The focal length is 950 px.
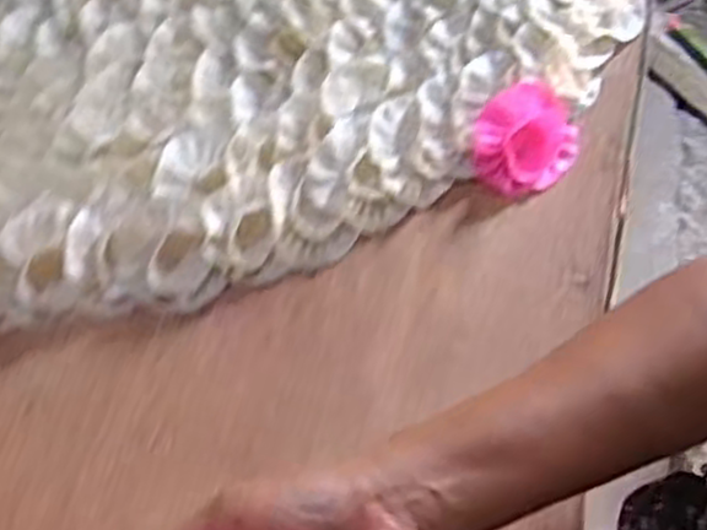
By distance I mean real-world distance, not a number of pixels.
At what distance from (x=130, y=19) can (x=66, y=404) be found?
0.282 metres

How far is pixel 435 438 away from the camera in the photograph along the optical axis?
45.3cm

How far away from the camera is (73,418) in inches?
23.51

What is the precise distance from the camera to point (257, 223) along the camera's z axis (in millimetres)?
623

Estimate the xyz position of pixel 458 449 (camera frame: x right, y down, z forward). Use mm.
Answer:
(49, 86, 444)

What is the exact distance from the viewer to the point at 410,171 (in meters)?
0.639

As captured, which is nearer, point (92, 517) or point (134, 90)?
point (92, 517)

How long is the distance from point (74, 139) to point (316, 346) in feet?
0.704

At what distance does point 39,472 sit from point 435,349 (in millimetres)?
243

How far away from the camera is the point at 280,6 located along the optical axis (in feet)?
2.279

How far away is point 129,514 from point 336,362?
14.6 cm

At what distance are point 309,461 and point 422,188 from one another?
196mm

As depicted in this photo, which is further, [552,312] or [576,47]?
[576,47]

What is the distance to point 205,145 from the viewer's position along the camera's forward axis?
652mm

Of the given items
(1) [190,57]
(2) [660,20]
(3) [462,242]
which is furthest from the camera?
(2) [660,20]

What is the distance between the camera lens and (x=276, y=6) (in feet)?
2.287

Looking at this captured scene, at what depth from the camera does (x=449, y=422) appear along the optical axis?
457 millimetres

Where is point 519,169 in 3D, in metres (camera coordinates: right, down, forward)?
(0.114, -0.065, 0.637)

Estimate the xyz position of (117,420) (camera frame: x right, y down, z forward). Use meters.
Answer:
(-0.141, 0.093, 0.595)

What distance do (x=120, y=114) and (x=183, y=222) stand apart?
9.9 cm

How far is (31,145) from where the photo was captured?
0.649m

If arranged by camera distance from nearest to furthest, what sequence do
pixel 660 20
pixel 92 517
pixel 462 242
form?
pixel 92 517, pixel 462 242, pixel 660 20

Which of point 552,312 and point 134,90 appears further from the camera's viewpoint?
point 134,90
